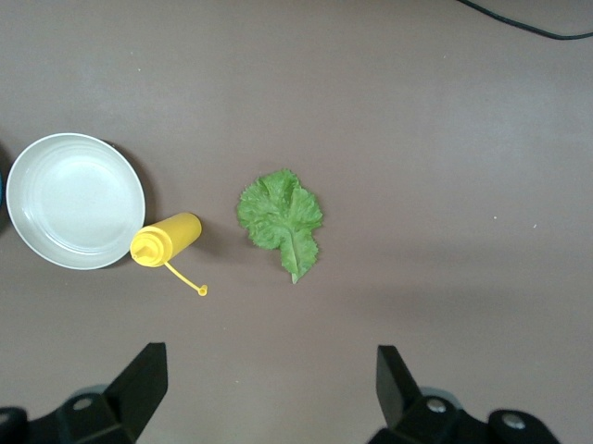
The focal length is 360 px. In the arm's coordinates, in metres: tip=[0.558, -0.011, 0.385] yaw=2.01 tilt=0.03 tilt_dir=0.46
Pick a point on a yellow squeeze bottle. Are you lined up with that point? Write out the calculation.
Yellow squeeze bottle: pixel (159, 240)
Where the gripper would land: (288, 228)
Gap right in the image ≈ -0.141 m
Gap up in the image ≈ 0.009 m (measured in the arm's xy plane; from this camera angle, the point appears below the landing spot)
Image right, in the arm's axes = (cos(yaw), sin(yaw)) = (cos(2.01), sin(2.01)) = (-0.425, 0.905)
Image up, in the arm's axes = (-sin(yaw), cos(yaw)) = (-0.905, -0.425)
Move = gap right × image right + gap up × image up = -0.141 × (-0.425, 0.905) + 0.009 × (-0.905, -0.425) = (0.052, -0.131) m
Target = tip + move = (0.558, -0.011) + (0.052, -0.131) = (0.610, -0.142) m
Length of the move = √(0.052² + (-0.131)²) = 0.141 m
Lined up (within 0.02 m)? 0.141 ≥ 0.02, so no
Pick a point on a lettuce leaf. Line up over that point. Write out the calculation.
Lettuce leaf: pixel (281, 215)
Where the gripper would land: (288, 228)
Gap right in the image ≈ -0.011 m
Gap up in the image ≈ 0.021 m
Image right, in the arm's axes = (cos(yaw), sin(yaw)) = (cos(2.01), sin(2.01)) = (-0.425, 0.905)
Image up, in the arm's axes = (-sin(yaw), cos(yaw)) = (-0.905, -0.425)
Move = gap right × image right + gap up × image up = -0.011 × (-0.425, 0.905) + 0.021 × (-0.905, -0.425) = (-0.014, -0.019) m
Target = tip + move = (0.558, -0.011) + (-0.014, -0.019) = (0.544, -0.030) m
Length of the move = √((-0.014)² + (-0.019)²) = 0.024 m
Lined up already (within 0.02 m)? 0.024 ≥ 0.02, so no
